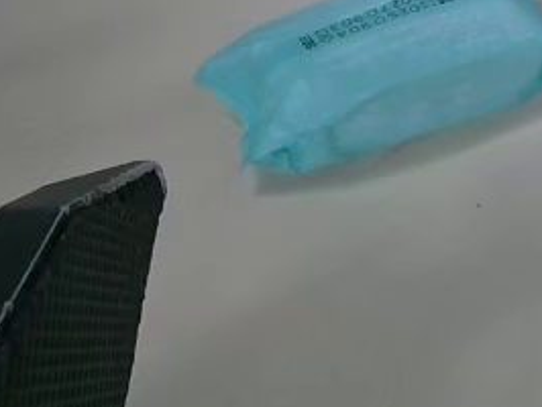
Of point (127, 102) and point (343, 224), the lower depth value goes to point (343, 224).
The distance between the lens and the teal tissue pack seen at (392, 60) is 19.5 cm.
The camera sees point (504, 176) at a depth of 18.8 cm.
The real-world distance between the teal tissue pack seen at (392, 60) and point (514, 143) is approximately 3.7 cm.
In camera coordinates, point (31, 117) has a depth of 21.4 cm.
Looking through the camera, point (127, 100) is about 21.3 cm away.
